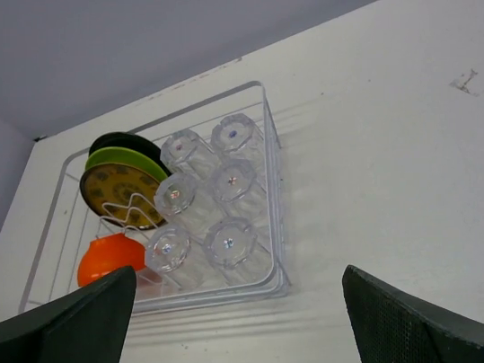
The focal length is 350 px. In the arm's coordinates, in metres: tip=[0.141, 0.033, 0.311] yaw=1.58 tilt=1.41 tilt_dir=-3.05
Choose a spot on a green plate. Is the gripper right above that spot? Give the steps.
Green plate: at (111, 154)
Where the gripper would land: (363, 359)
Error right in the image ≈ -0.299 m
Error up in the image ≈ 0.295 m
Image right, in the arm's axes = (cos(yaw), sin(yaw)) = (cos(1.58), sin(1.58)) = (-0.009, 1.000)
Image up, in the arm's axes = (-sin(yaw), cos(yaw)) = (-1.000, -0.009)
Move = error right × image right + error up × image up = -0.299 × (-0.009, 1.000) + 0.295 × (-1.000, -0.009) = (-0.292, -0.302) m
Target = tip + move = (0.141, 0.033) + (-0.292, -0.302) = (-0.151, -0.269) m
Distance to move = √((-0.292)² + (-0.302)²) = 0.420 m
Lined up (within 0.02 m)? 0.420 ≥ 0.02, so no
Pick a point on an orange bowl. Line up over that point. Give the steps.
Orange bowl: at (111, 252)
Where the gripper would land: (363, 359)
Error right in the image ≈ -0.300 m
Error up in the image ≈ 0.148 m
Image right, in the arm's axes = (cos(yaw), sin(yaw)) = (cos(1.58), sin(1.58)) = (-0.009, 1.000)
Image up, in the arm's axes = (-sin(yaw), cos(yaw)) = (-1.000, -0.009)
Move = error right × image right + error up × image up = -0.300 × (-0.009, 1.000) + 0.148 × (-1.000, -0.009) = (-0.145, -0.301) m
Target = tip + move = (0.141, 0.033) + (-0.145, -0.301) = (-0.004, -0.268) m
Distance to move = √((-0.145)² + (-0.301)²) = 0.334 m
Already lined up (within 0.02 m)? 0.334 ≥ 0.02, so no
